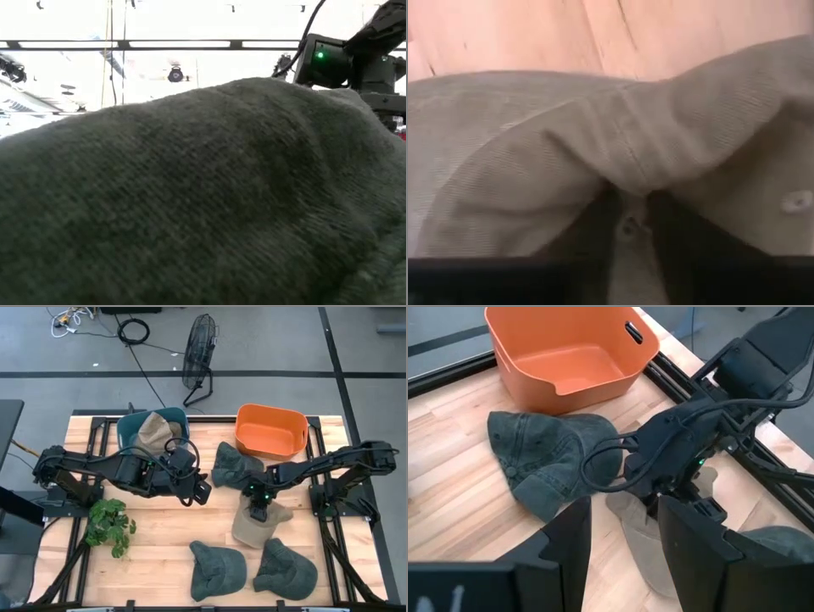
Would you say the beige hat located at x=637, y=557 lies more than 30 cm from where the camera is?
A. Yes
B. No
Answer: A. Yes
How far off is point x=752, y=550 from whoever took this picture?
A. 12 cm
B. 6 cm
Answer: B. 6 cm
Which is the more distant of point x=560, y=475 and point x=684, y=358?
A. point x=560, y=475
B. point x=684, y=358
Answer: B. point x=684, y=358
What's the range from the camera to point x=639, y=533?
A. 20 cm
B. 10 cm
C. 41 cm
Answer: C. 41 cm
